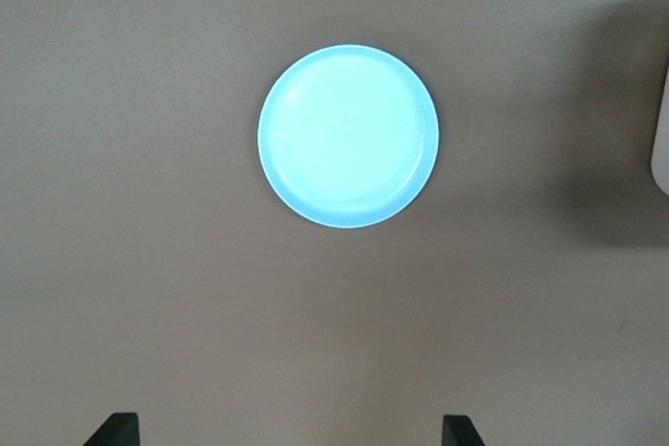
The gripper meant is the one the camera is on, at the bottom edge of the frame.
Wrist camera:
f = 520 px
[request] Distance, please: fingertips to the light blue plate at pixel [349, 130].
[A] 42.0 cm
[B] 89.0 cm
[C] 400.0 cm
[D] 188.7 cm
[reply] A
